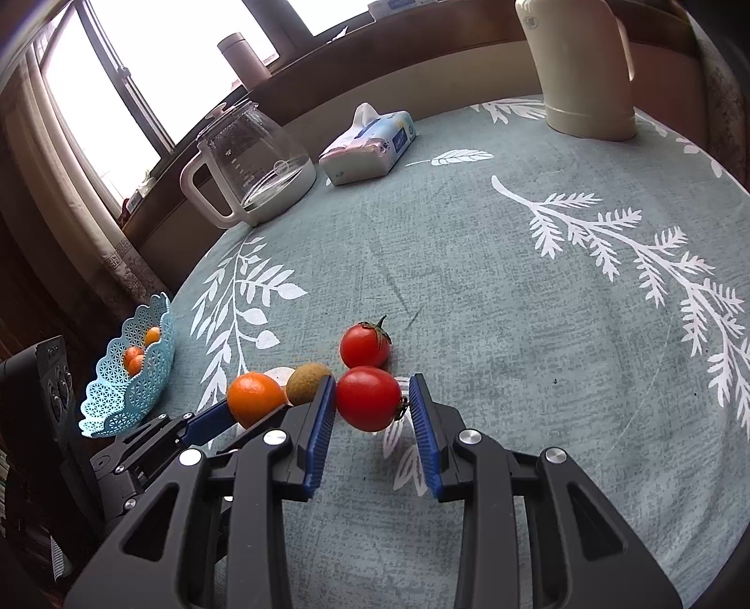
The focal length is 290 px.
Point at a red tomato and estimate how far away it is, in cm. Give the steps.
Position in the image: (368, 396)
Endpoints: (337, 383), (396, 411)
Apparent size = √((396 − 337)² + (411 − 383)²) = 65 px
Actual size ≈ 2.7 cm
Distance from the camera = focal length × actual size / apparent size = 290 × 2.7 / 65 = 12.0 cm
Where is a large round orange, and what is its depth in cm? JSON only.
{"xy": [253, 394], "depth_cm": 14.8}
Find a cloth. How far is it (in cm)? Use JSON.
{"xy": [563, 286], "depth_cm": 13.6}
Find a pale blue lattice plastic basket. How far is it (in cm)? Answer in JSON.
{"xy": [134, 394], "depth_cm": 19.4}
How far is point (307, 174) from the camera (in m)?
0.423
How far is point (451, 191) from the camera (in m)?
0.235
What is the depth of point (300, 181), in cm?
41.3
